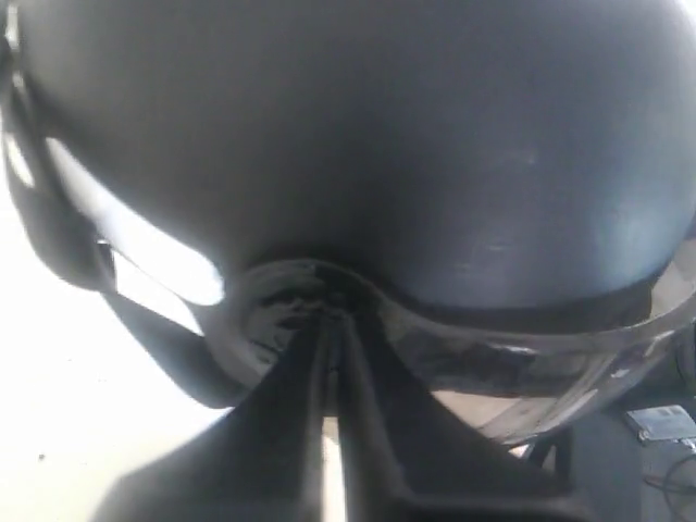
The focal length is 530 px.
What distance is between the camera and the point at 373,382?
88mm

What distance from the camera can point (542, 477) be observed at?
0.197 ft

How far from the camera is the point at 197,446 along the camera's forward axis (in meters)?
0.065

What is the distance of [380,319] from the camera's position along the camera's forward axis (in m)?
0.118

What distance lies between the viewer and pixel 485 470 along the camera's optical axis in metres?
0.061

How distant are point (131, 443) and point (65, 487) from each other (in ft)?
0.141

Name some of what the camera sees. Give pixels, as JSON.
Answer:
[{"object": "helmet shell", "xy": [382, 141]}]

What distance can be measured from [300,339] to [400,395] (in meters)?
0.026

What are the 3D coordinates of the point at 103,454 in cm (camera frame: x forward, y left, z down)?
(34.9, 15.6, 14.1)

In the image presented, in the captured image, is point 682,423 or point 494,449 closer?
point 494,449

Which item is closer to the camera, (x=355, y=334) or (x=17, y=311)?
(x=355, y=334)

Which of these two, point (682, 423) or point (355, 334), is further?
point (682, 423)

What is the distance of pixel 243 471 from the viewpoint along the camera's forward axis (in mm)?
58

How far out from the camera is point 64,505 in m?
0.329

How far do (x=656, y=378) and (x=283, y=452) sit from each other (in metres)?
0.488

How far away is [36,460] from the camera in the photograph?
33.4 centimetres

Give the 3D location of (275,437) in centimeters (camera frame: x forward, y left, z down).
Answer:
(6.9, 0.9, 2.6)
